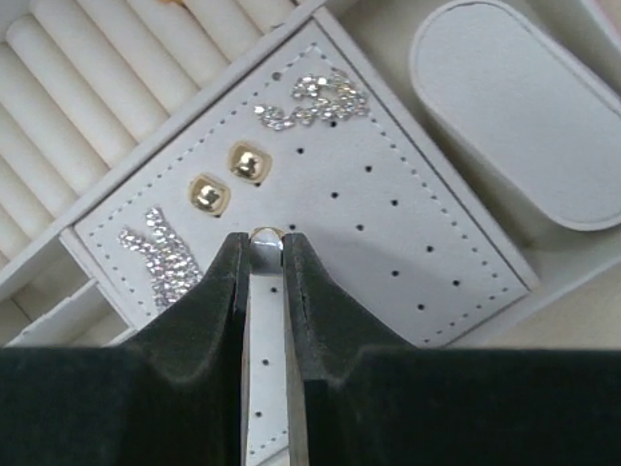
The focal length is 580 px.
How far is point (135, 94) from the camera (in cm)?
18.3
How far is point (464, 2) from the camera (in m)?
0.143
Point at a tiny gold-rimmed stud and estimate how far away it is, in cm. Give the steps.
Location: (249, 162)
Edge pixels: (230, 153), (268, 172)
Apparent size = √((268 − 230)² + (172 − 153)²) = 42 px
Real size ≈ 1.3 cm
Distance = focal length × real size ÷ apparent size = 580 × 1.3 ÷ 42 = 18.0 cm
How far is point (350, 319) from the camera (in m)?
0.089
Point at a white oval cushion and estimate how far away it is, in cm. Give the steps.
Location: (512, 95)
Edge pixels: (487, 170), (577, 60)
Apparent size = √((577 − 487)² + (170 − 60)²) = 142 px
Real size ≈ 3.4 cm
Distance = focal length × real size ÷ apparent size = 580 × 3.4 ÷ 142 = 13.9 cm
